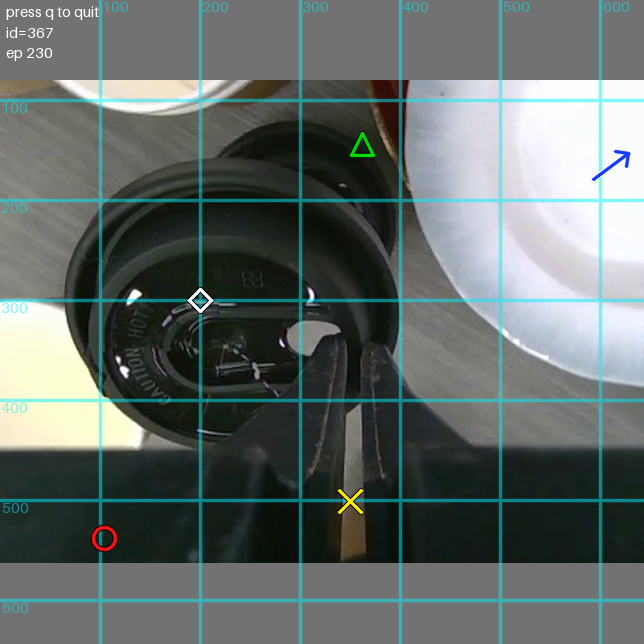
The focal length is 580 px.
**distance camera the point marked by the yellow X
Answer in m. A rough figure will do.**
0.13

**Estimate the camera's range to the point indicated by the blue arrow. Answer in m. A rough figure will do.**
0.24

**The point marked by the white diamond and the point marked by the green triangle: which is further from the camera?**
point marked by the green triangle

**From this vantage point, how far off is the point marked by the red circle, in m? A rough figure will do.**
0.03

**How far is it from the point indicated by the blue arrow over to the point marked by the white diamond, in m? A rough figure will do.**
0.20

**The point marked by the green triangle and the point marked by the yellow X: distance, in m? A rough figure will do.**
0.19

